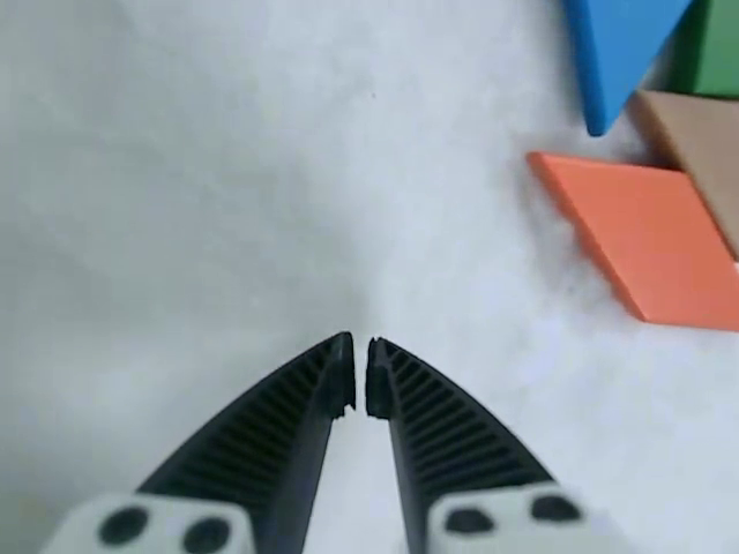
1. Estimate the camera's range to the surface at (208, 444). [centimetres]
Estimated at 9.0 cm.
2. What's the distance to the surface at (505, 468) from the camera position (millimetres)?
85 mm.
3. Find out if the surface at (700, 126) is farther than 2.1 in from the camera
Yes.
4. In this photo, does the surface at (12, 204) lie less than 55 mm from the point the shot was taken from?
No.
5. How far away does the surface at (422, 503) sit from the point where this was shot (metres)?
I'd say 0.079 m.
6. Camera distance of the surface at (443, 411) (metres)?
I'd say 0.096 m.
